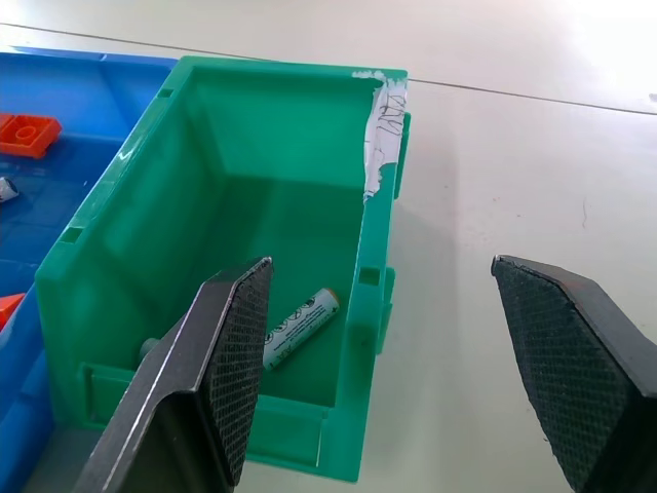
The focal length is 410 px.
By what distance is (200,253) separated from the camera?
0.23 metres

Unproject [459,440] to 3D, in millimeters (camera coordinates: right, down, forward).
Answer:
(58, 82, 170)

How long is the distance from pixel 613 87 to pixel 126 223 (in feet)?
1.31

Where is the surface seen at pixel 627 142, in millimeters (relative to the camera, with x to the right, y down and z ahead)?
(229, -78, 301)

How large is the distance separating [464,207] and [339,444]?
177 millimetres

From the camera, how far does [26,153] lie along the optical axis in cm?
27.4

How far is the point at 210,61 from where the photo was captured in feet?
0.71

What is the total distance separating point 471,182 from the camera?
27.1cm

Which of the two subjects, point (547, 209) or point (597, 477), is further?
point (547, 209)

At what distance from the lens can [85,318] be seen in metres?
0.15

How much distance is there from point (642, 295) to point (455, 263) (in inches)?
3.95

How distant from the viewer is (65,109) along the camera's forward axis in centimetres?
27.0

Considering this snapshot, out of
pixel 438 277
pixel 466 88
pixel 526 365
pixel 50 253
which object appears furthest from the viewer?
pixel 466 88

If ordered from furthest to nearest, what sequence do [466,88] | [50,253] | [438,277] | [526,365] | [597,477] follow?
[466,88], [438,277], [50,253], [526,365], [597,477]

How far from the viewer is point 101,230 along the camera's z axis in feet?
0.52

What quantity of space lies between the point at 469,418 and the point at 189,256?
0.16 meters

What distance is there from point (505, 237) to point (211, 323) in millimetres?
218

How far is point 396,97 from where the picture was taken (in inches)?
7.74

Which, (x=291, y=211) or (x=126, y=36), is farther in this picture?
(x=126, y=36)

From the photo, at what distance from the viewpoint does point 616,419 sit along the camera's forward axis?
0.190 ft

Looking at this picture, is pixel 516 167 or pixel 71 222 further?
pixel 516 167

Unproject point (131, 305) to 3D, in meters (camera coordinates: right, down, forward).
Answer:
(-0.087, 0.027, 0.183)

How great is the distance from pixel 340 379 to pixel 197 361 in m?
0.08
